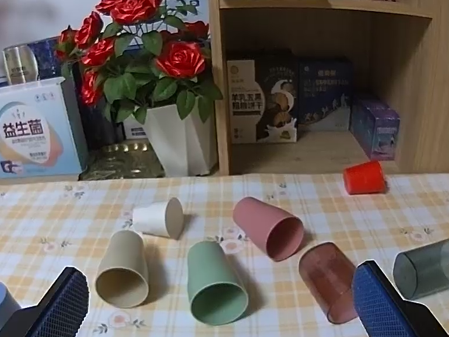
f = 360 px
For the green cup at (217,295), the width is sixty-one millimetres.
